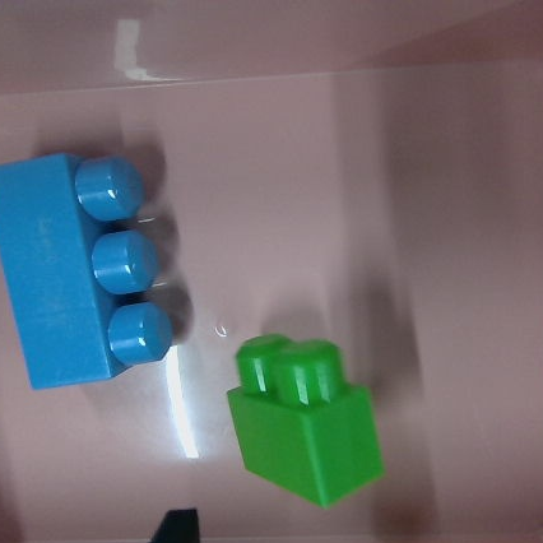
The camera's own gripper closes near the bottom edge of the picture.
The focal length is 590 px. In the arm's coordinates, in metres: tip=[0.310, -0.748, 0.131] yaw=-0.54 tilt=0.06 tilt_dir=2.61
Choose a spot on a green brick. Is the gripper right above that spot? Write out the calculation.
Green brick: at (305, 421)
Spot straight below the gripper: (376, 441)
Offset right in the picture ≈ -0.026 m
Offset up in the picture ≈ 0.012 m
Picture right, in the arm's axes = (cos(yaw), sin(yaw)) = (cos(-0.54), sin(-0.54)) = (0.858, -0.514)
Picture up, in the arm's axes = (-sin(yaw), cos(yaw)) = (0.514, 0.858)
Move = offset right * picture right + offset up * picture up = -0.026 * (0.858, -0.514) + 0.012 * (0.514, 0.858) = (-0.016, 0.024) m
New position = tip + move = (0.310, -0.748) + (-0.016, 0.024) = (0.294, -0.724) m
Distance to move = sqrt((-0.016)^2 + 0.024^2) = 0.029 m
Lined up (within 0.02 m)? 0.029 >= 0.02, so no
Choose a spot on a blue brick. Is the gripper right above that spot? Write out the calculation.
Blue brick: at (61, 288)
Spot straight below the gripper: (376, 441)
Offset right in the picture ≈ -0.130 m
Offset up in the picture ≈ 0.060 m
Picture right, in the arm's axes = (cos(yaw), sin(yaw)) = (cos(-0.54), sin(-0.54)) = (0.858, -0.514)
Picture up, in the arm's axes = (-sin(yaw), cos(yaw)) = (0.514, 0.858)
Move = offset right * picture right + offset up * picture up = -0.130 * (0.858, -0.514) + 0.060 * (0.514, 0.858) = (-0.081, 0.118) m
New position = tip + move = (0.310, -0.748) + (-0.081, 0.118) = (0.229, -0.630) m
Distance to move = sqrt((-0.081)^2 + 0.118^2) = 0.143 m
Lined up (within 0.02 m)? 0.143 >= 0.02, so no
